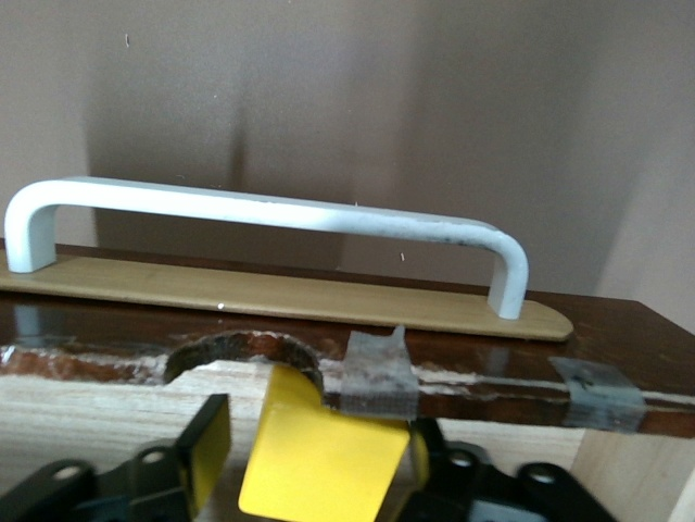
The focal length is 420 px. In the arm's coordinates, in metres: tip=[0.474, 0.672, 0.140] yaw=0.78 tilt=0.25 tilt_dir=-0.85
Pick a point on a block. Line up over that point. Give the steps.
Block: at (320, 457)
Going straight down, the gripper lands at: (322, 415)
Gap right in the image ≈ 0.002 m
Gap up in the image ≈ 0.005 m (measured in the arm's xy plane; from this camera angle, the point appears below the landing spot)
Image right, in the arm's axes = (cos(yaw), sin(yaw)) = (cos(0.78), sin(0.78)) = (0.711, 0.703)
Image up, in the arm's axes = (-sin(yaw), cos(yaw)) = (-0.703, 0.711)
Move = gap right * image right + gap up * image up = 0.002 * (0.711, 0.703) + 0.005 * (-0.703, 0.711) = (-0.002, 0.005) m
Target = tip + move = (0.474, 0.672) + (-0.002, 0.005) = (0.472, 0.677) m
Distance to move = sqrt((-0.002)^2 + 0.005^2) = 0.005 m
Lined up already (within 0.02 m)? 0.005 < 0.02, so yes
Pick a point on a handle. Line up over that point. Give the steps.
Handle: at (272, 213)
Going straight down, the gripper lands at: (322, 415)
Gap right in the image ≈ -0.012 m
Gap up in the image ≈ 0.083 m
Image right, in the arm's axes = (cos(yaw), sin(yaw)) = (cos(0.78), sin(0.78)) = (0.711, 0.703)
Image up, in the arm's axes = (-sin(yaw), cos(yaw)) = (-0.703, 0.711)
Move = gap right * image right + gap up * image up = -0.012 * (0.711, 0.703) + 0.083 * (-0.703, 0.711) = (-0.067, 0.051) m
Target = tip + move = (0.474, 0.672) + (-0.067, 0.051) = (0.407, 0.723) m
Distance to move = sqrt((-0.067)^2 + 0.051^2) = 0.084 m
Lined up already (within 0.02 m)? 0.084 >= 0.02, so no
